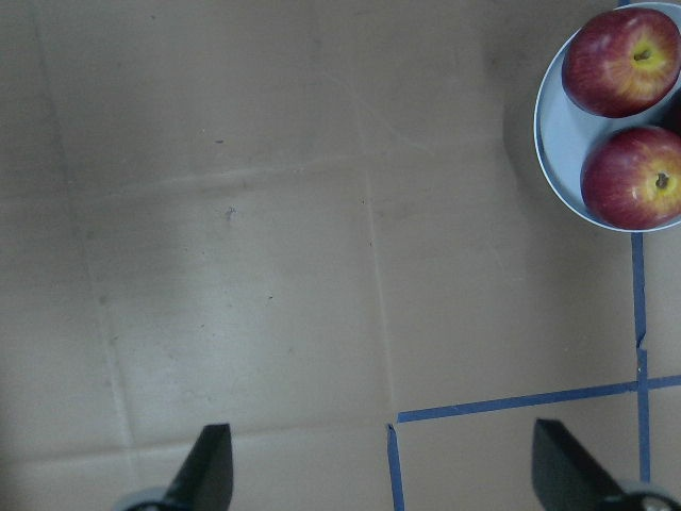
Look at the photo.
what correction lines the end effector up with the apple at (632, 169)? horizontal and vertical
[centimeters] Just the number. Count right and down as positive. (20.1, -10.3)
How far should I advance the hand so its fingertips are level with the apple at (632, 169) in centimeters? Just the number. 21.1
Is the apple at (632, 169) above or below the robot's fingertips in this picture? above
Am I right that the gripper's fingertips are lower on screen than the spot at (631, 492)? no
